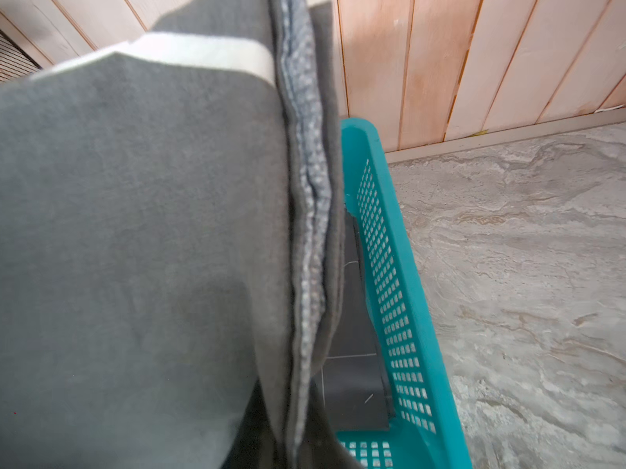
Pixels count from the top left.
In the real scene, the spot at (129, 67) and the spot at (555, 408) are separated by 15.3 in, point to point.
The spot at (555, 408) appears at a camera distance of 10.4 in.
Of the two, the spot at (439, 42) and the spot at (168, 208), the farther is the spot at (439, 42).
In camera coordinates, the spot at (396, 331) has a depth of 10.5 in.
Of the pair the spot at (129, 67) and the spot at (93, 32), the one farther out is the spot at (93, 32).
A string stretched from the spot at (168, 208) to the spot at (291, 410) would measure 2.4 in.
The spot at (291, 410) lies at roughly 2.5 in from the camera.
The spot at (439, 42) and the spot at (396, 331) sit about 11.6 in from each other.
